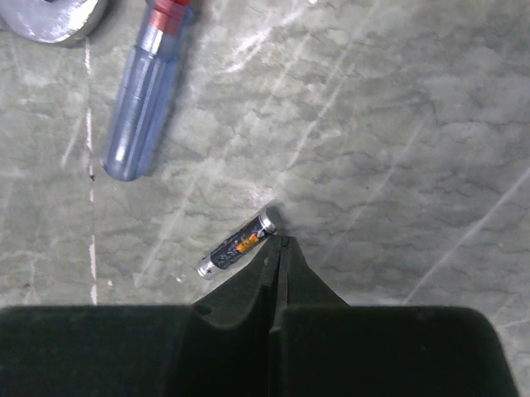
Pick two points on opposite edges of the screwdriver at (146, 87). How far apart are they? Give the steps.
True size ≈ 1.7 cm
Endpoints: (123, 81), (170, 94)
Size in the image = √((170 - 123)² + (94 - 81)²) = 49 px
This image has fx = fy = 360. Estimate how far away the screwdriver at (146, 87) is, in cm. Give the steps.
Distance from the camera = focal length · true size / size in the image = 360 · 1.7 / 49 = 12.5 cm
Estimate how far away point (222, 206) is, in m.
0.152
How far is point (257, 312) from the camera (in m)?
0.072
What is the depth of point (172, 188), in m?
0.152
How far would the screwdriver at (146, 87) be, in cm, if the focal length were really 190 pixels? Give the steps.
Distance from the camera = focal length · true size / size in the image = 190 · 1.7 / 49 = 6.6 cm
